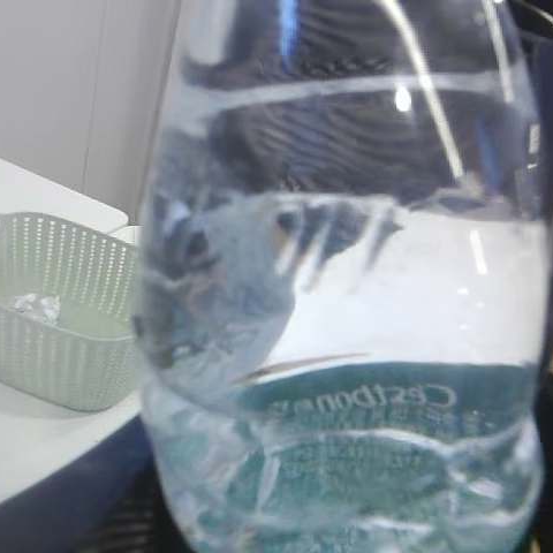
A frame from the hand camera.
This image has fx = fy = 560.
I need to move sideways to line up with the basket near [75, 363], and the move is 23 cm left.
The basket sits 46 cm from the camera.
